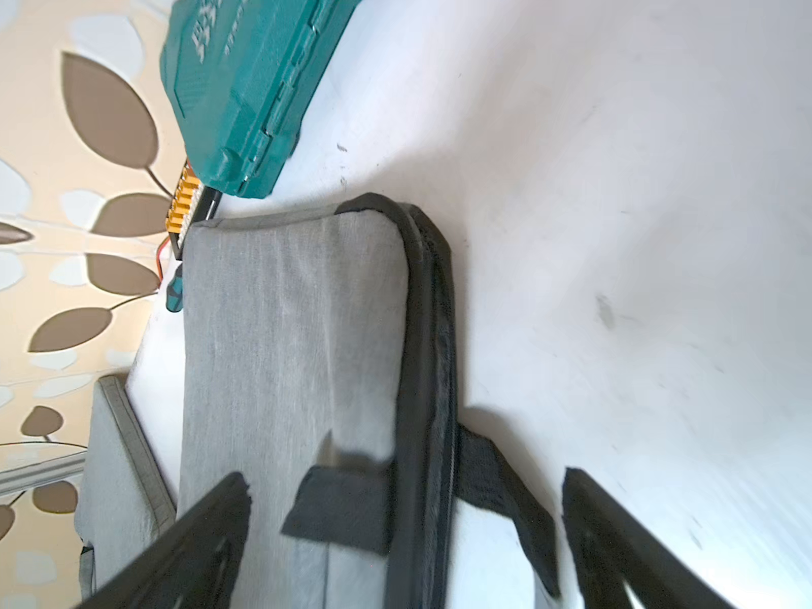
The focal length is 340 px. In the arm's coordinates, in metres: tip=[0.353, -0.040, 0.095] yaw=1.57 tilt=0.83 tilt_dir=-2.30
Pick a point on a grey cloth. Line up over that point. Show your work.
Grey cloth: at (293, 282)
Going straight down, the gripper lands at: (517, 419)
Gap right in the image ~ -0.134 m
Gap up in the image ~ 0.070 m
Image right, in the arm's axes = (cos(yaw), sin(yaw)) = (cos(1.57), sin(1.57)) = (0.001, 1.000)
Image up, in the arm's axes = (-sin(yaw), cos(yaw)) = (-1.000, 0.001)
Move = gap right * image right + gap up * image up = -0.134 * (0.001, 1.000) + 0.070 * (-1.000, 0.001) = (-0.070, -0.134) m
New position = tip + move = (0.353, -0.040) + (-0.070, -0.134) = (0.283, -0.174) m
Distance to move = sqrt((-0.070)**2 + (-0.134)**2) = 0.151 m
Lined up before the move (within 0.02 m)? 0.151 >= 0.02, so no
